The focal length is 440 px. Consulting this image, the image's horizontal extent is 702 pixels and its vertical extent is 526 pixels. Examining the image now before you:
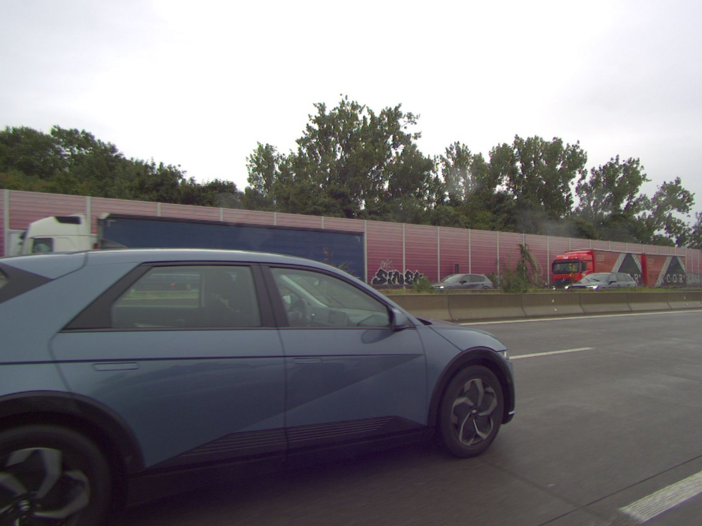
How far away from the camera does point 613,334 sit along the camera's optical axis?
10.8 m

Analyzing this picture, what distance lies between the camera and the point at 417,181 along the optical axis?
2858 inches

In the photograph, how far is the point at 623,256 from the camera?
40923mm

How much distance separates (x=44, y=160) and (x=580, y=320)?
196 feet

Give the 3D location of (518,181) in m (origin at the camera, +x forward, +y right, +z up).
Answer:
(77.51, 28.87, 13.63)

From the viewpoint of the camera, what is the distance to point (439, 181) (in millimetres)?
73465

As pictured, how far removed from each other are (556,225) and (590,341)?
49661 millimetres

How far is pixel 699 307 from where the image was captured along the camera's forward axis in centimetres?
1990

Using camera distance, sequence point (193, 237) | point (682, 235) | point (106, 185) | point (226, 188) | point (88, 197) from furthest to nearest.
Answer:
point (682, 235), point (106, 185), point (226, 188), point (88, 197), point (193, 237)

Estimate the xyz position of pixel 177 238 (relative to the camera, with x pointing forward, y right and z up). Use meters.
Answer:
(20.40, -8.12, 1.10)

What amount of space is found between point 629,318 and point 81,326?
16.3 meters

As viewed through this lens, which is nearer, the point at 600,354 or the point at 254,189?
the point at 600,354

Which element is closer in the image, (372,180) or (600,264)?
(600,264)

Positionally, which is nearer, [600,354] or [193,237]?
[600,354]

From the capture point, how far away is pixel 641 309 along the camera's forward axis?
18.5 m

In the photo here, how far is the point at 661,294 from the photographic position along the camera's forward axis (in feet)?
70.4

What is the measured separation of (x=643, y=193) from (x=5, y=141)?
9446cm

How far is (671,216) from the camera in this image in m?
78.5

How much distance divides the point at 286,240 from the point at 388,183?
5608 cm

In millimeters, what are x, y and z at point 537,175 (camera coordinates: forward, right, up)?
(70424, 29265, 13194)

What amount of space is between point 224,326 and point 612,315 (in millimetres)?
15701

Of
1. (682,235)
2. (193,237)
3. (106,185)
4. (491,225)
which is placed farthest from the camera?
(682,235)

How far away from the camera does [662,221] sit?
238 ft
